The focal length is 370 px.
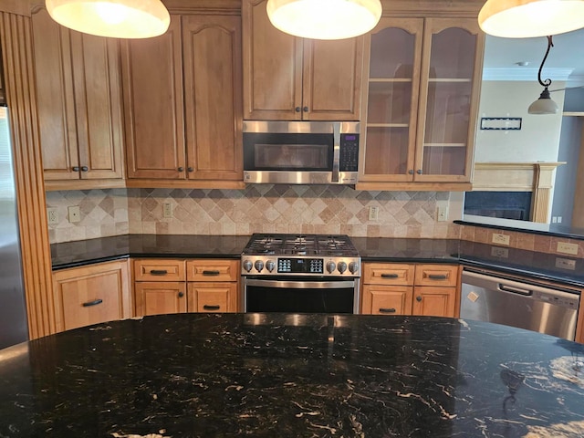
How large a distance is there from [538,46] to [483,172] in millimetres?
2086

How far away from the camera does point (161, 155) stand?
267 centimetres

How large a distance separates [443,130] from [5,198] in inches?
106

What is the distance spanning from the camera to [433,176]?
2.68m

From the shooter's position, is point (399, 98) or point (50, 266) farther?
point (399, 98)

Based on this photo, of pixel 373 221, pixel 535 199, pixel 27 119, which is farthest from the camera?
pixel 535 199

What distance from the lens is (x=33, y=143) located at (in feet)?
6.15

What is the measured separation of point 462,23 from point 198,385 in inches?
109

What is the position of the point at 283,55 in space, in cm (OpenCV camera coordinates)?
(-6, -112, 251)

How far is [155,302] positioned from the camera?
2504mm

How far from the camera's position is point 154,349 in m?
1.12

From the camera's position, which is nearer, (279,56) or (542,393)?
(542,393)

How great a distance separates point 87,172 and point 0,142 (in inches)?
27.5

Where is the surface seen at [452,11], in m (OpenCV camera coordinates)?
(1.09, -1.42, 2.51)

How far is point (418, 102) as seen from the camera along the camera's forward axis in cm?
261

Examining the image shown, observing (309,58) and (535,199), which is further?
(535,199)

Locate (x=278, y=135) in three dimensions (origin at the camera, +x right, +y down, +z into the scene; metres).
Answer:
(-0.09, -0.58, 2.56)

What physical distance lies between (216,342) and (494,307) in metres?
1.90

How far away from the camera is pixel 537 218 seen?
5.97 m

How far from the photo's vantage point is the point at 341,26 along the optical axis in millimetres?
1131

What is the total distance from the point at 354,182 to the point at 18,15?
2.10 metres

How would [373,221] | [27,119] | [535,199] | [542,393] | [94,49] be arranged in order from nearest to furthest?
1. [542,393]
2. [27,119]
3. [94,49]
4. [373,221]
5. [535,199]

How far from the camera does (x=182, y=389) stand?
92 cm
